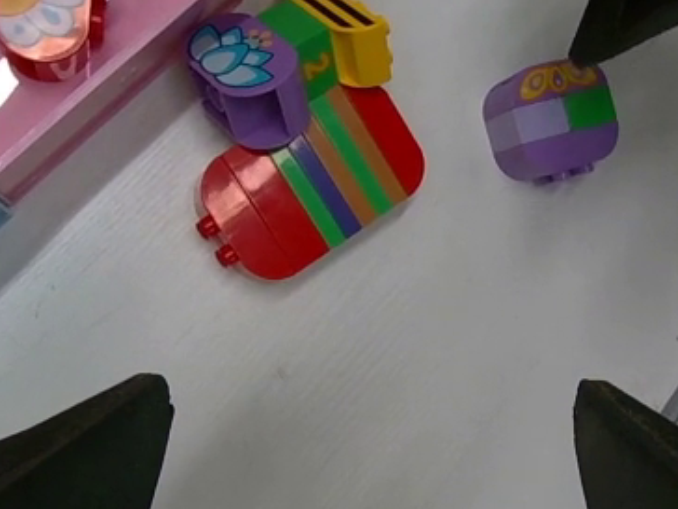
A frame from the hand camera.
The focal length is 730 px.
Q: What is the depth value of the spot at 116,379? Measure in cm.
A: 35.0
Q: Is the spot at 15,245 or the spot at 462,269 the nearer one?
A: spot at 15,245
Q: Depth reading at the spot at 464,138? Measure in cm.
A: 40.9
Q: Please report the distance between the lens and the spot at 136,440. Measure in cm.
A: 13.5
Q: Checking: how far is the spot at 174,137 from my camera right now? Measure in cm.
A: 36.4
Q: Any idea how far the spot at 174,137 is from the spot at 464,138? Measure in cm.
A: 15.6
